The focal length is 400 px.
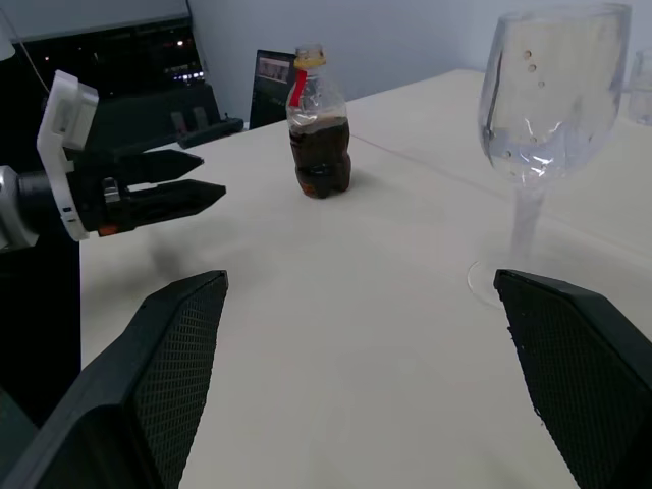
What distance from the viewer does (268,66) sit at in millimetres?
1004

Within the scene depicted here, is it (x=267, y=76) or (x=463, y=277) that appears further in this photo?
(x=267, y=76)

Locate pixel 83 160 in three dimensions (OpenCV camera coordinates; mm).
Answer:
(-173, -60, 285)

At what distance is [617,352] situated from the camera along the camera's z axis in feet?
0.205

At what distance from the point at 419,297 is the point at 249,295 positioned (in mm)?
134

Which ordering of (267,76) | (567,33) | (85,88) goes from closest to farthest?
(567,33) → (85,88) → (267,76)

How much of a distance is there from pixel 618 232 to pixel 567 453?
0.322 meters

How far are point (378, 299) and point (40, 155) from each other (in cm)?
25.4

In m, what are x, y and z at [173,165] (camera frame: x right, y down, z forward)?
(-0.135, -0.071, 0.359)

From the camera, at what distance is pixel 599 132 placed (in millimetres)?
198

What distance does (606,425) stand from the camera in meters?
0.064

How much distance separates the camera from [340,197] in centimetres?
44.2

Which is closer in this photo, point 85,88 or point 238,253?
point 85,88

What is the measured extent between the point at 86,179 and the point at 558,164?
0.991 ft

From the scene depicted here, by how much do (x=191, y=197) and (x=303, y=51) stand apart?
0.176 metres

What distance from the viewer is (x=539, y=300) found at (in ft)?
0.275

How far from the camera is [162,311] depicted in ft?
0.238

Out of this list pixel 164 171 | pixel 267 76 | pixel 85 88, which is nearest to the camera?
pixel 85 88

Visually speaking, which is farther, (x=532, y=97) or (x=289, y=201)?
(x=289, y=201)

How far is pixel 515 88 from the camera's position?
194mm

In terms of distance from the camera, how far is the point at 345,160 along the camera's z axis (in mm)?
433

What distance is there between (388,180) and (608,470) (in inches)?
16.19

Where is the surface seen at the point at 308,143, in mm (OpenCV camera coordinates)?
(-15, -102, 405)
